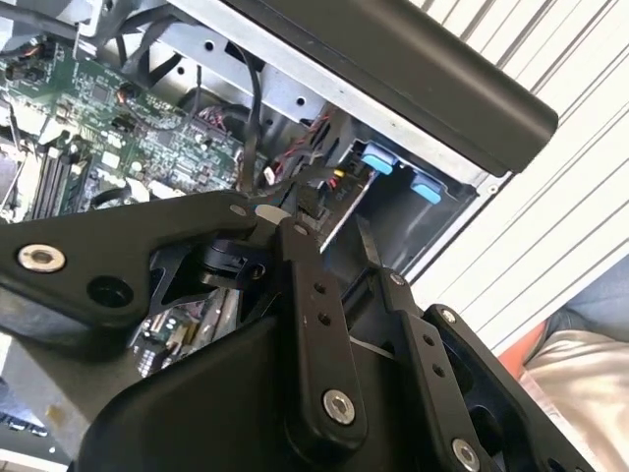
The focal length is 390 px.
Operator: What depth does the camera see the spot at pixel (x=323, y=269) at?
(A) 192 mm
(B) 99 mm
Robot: B
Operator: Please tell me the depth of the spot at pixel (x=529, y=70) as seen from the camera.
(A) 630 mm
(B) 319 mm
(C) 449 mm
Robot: B
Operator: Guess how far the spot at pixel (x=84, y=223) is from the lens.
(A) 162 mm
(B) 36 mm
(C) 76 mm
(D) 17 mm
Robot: C
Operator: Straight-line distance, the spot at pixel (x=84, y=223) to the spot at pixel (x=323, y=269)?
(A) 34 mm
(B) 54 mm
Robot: B
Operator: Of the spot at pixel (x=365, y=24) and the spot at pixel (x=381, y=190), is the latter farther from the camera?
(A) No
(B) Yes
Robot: B
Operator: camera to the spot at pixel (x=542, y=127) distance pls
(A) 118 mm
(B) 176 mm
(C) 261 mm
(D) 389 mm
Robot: B
